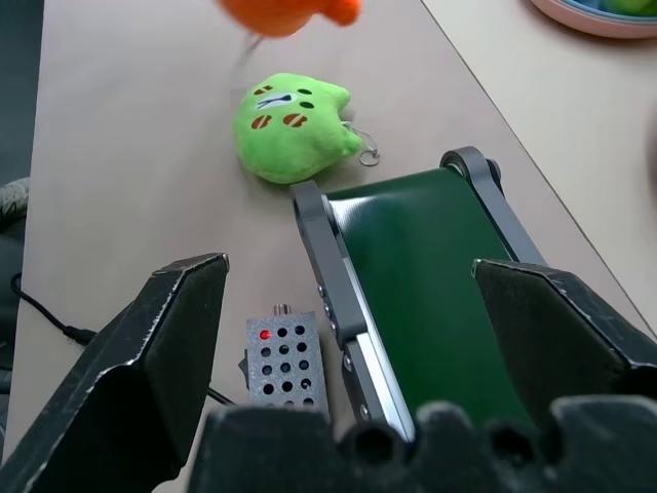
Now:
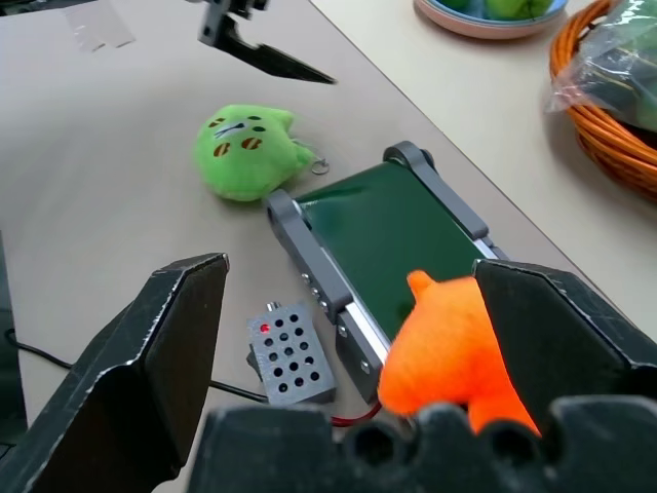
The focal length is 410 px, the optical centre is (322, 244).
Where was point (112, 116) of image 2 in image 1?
[163, 68]
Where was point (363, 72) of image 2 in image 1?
[442, 56]
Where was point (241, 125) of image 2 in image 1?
[288, 98]
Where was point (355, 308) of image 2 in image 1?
[367, 340]
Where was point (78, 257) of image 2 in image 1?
[96, 213]
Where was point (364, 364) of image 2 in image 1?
[364, 410]
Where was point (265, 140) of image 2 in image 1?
[311, 118]
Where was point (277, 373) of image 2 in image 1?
[267, 390]
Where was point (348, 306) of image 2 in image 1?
[359, 336]
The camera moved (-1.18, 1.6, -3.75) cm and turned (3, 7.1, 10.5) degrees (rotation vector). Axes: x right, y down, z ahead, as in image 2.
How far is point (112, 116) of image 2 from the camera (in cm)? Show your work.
In image 1: (163, 68)
Lens distortion: small
With the camera's turn undone = (163, 68) rotated by (-3, -7.1, -10.5) degrees = (76, 120)
Shift in x = 76 - 112 = -36 px
Pixels from centre = 76 - 322 = -246 px
Depth = (focal length * move right - pixels from centre * move ahead) / shift = (410 * (-1.18) - (-246) * (-3.75)) / (-36) = (-483.8 - 922.5) / (-36) = -1406.3 / (-36) = 39.1 cm
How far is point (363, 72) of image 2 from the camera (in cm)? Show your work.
In image 1: (442, 56)
Lens distortion: small
With the camera's turn undone = (442, 56) rotated by (-3, -7.1, -10.5) degrees = (354, 72)
Shift in x = 354 - 363 = -9 px, too small to triangulate
Estimated depth: about 44.5 cm
